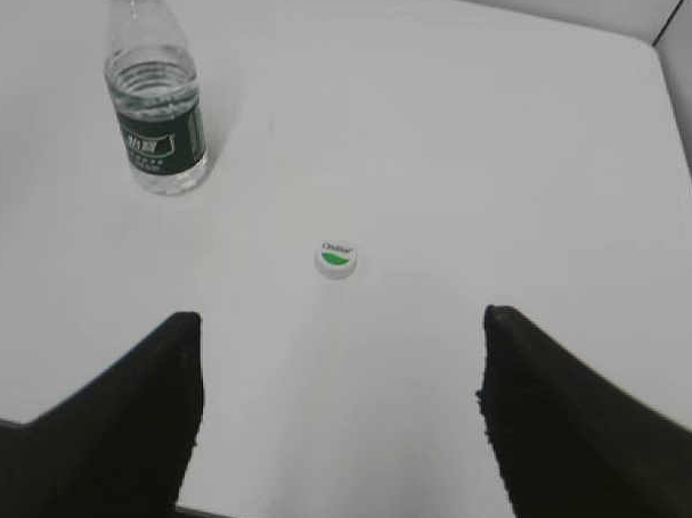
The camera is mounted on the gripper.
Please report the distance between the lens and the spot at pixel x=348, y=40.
60.7 centimeters.

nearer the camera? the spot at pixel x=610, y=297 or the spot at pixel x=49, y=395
The spot at pixel x=49, y=395.

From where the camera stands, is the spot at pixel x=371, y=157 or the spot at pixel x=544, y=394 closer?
The spot at pixel x=544, y=394.

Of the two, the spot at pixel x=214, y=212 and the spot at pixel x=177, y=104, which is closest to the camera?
The spot at pixel x=177, y=104.

